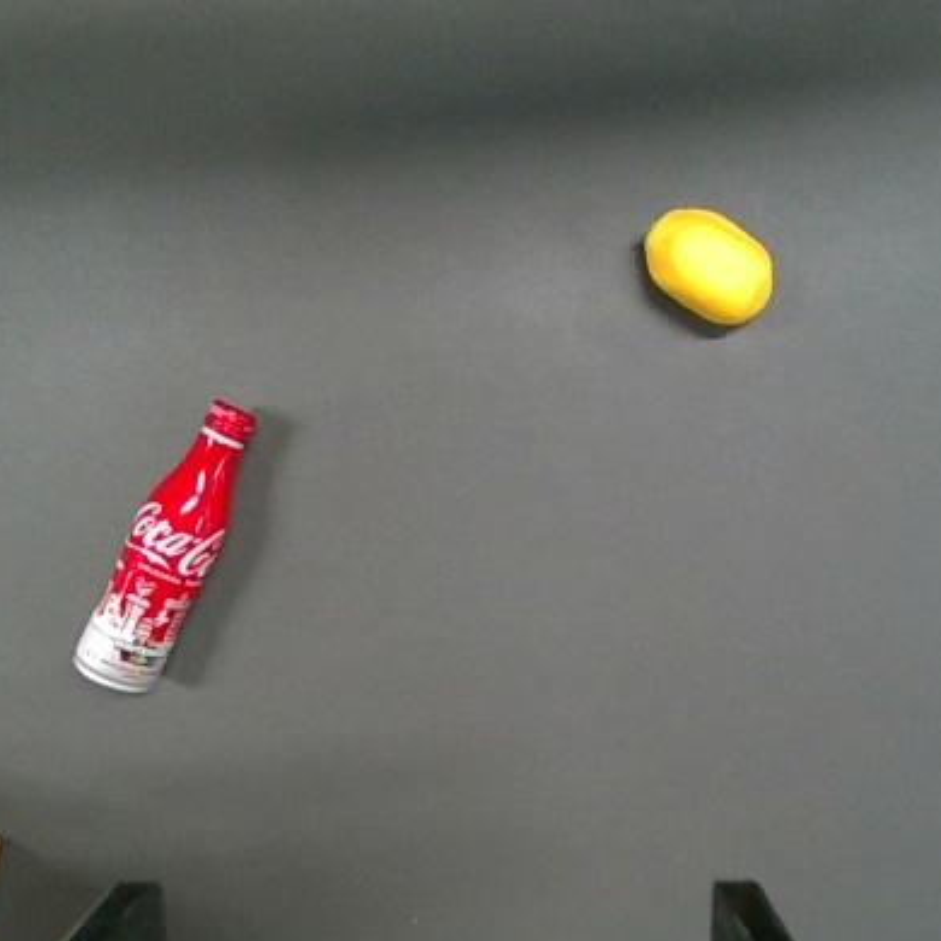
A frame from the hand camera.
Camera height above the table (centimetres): 60.4
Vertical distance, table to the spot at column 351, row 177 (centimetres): 0.0
